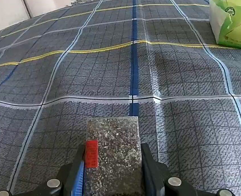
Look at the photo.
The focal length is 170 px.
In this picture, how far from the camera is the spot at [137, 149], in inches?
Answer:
4.0 in from the camera.
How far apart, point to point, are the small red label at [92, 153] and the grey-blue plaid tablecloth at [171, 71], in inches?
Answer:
Around 5.2 in, point to point.
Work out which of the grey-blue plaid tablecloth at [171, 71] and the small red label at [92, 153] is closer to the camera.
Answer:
The small red label, by the look of it.
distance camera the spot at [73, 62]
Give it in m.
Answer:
Depth: 0.228 m.
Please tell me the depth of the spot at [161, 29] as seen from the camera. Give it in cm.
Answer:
The spot at [161, 29] sits about 27.1 cm away.
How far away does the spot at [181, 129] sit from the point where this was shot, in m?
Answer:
The depth is 0.138 m.
